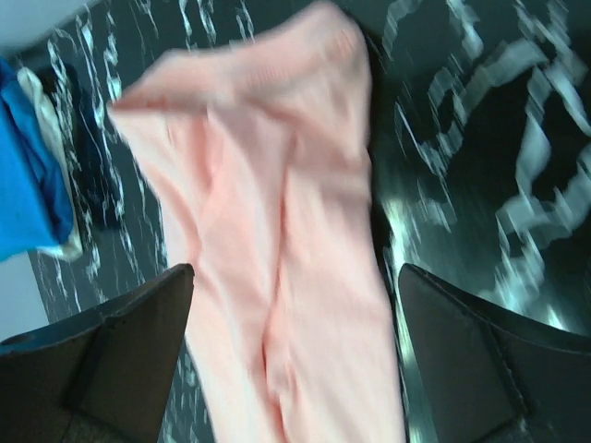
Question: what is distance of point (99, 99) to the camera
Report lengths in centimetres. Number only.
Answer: 37.6

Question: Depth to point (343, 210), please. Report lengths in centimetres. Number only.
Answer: 23.6

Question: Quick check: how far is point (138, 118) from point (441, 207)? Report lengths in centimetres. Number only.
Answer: 22.7

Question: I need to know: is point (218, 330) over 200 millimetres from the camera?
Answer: yep

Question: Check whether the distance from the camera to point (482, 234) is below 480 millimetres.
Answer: yep

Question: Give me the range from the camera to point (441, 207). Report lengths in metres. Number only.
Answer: 0.207

